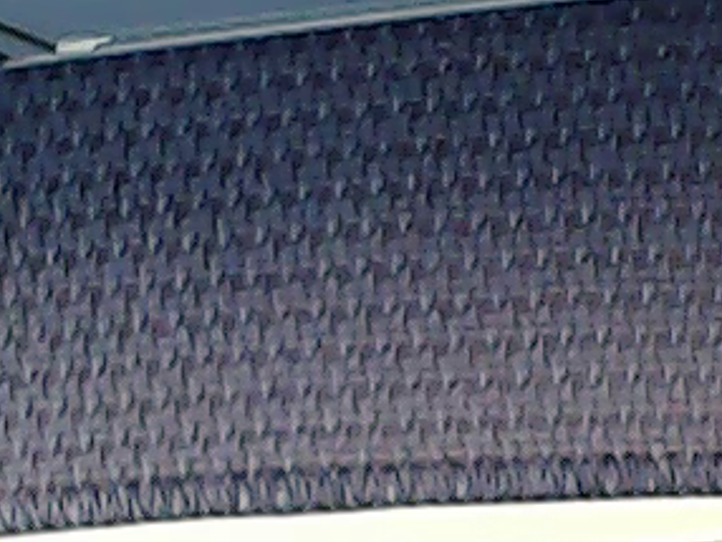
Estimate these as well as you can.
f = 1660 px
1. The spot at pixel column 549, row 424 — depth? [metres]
about 0.378 m
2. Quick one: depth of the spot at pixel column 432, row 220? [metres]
about 0.378 m
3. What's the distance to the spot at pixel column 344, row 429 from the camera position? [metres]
about 0.385 m
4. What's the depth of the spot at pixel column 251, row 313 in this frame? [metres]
about 0.386 m
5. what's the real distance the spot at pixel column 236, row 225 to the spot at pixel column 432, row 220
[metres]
about 0.045 m
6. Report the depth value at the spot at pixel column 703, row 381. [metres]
about 0.373 m
